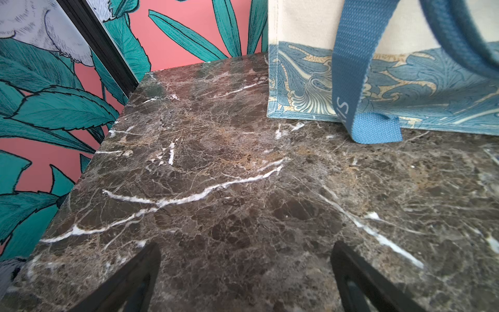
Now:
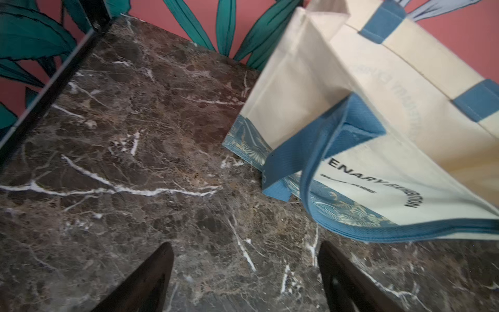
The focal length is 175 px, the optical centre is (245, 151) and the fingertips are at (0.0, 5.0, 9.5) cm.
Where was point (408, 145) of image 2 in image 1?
out of view
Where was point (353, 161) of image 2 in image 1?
out of view
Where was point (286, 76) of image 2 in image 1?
out of view
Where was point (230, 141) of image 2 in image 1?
[275, 107]
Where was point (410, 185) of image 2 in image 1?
out of view
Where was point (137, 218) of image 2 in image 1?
[189, 233]
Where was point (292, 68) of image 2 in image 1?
out of view
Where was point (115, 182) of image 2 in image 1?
[156, 198]
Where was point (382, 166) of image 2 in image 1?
out of view
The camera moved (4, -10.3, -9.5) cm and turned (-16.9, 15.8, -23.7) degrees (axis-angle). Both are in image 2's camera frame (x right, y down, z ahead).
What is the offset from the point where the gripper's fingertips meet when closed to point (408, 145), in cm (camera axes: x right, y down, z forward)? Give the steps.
Match in image 1: out of view, so can't triangulate
Depth by eye ≈ 13.0 cm
Right of the camera = (x − centre x) × depth ÷ focal length = (408 − 245) × 13.0 ÷ 175 = 12.1 cm
Down from the camera = (y − centre y) × depth ÷ focal length = (145 − 151) × 13.0 ÷ 175 = -0.4 cm
From the fingertips = (right, down, depth) − fingertips = (12.1, -0.4, 13.0) − (0.0, 5.0, 9.5) = (12.1, -5.4, 3.5) cm
Between the fingers? no
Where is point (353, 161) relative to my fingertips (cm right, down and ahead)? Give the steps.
Match in image 1: out of view, so can't triangulate
Depth by eye ≈ 17.2 cm
Right of the camera = (x − centre x) × depth ÷ focal length = (353 − 245) × 17.2 ÷ 175 = 10.6 cm
Down from the camera = (y − centre y) × depth ÷ focal length = (161 − 151) × 17.2 ÷ 175 = 1.0 cm
From the fingertips = (right, down, depth) − fingertips = (10.6, 1.0, 17.2) − (0.0, 5.0, 9.5) = (10.6, -4.0, 7.7) cm
Between the fingers? no
